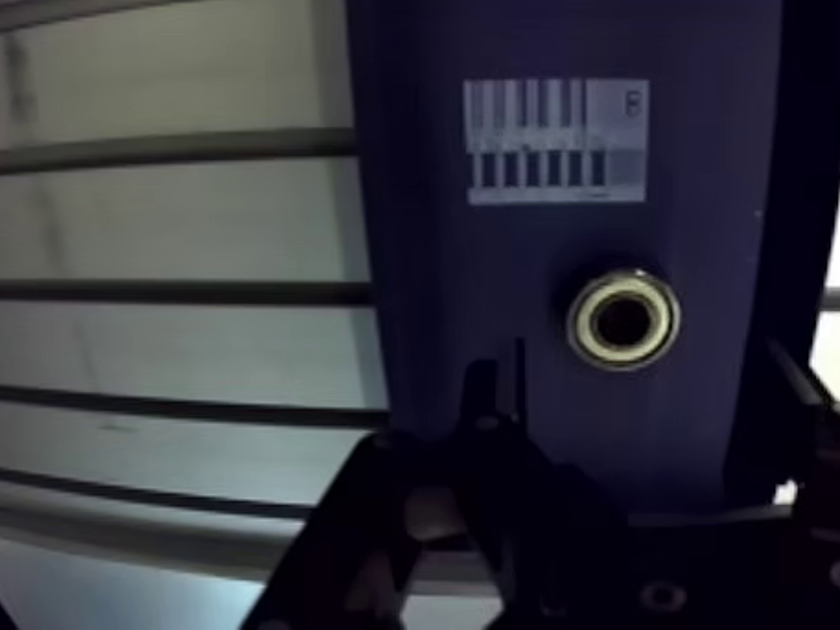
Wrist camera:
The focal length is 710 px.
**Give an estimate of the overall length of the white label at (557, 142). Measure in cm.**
roughly 5.0 cm

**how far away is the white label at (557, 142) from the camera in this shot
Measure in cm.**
roughly 19.2 cm

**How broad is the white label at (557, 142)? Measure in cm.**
roughly 3.6 cm

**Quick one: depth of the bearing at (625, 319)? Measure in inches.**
roughly 8.3 in

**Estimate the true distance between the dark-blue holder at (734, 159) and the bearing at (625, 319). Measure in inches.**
roughly 2.3 in

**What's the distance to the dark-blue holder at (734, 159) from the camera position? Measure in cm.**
roughly 19.4 cm

